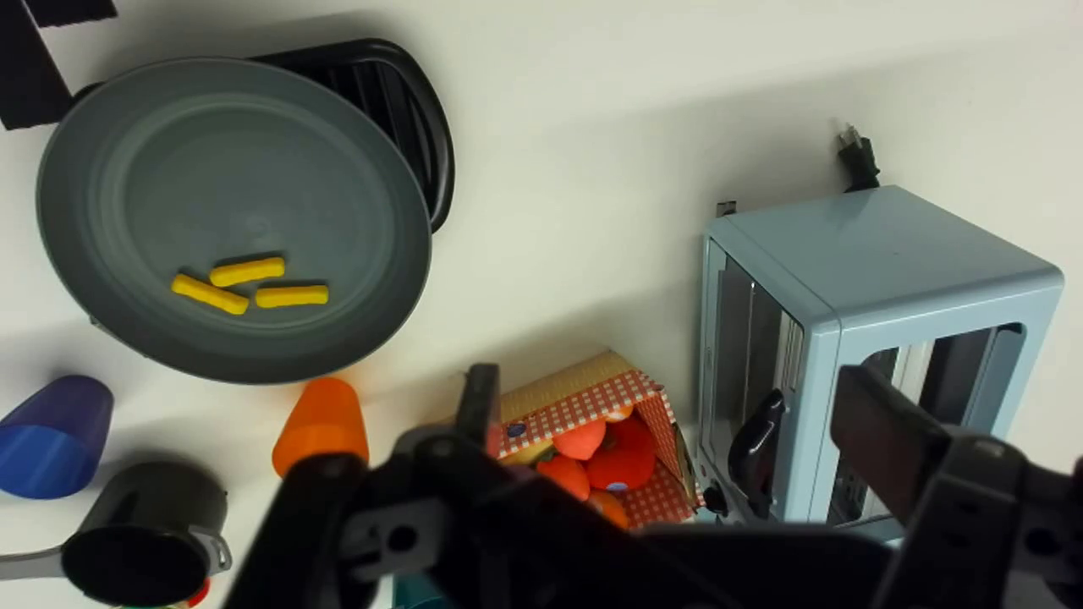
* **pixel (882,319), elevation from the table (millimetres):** 200
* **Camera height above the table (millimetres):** 492
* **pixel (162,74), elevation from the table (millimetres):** 65
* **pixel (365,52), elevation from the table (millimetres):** 23
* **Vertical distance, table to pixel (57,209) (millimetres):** 63
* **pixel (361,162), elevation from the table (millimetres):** 41
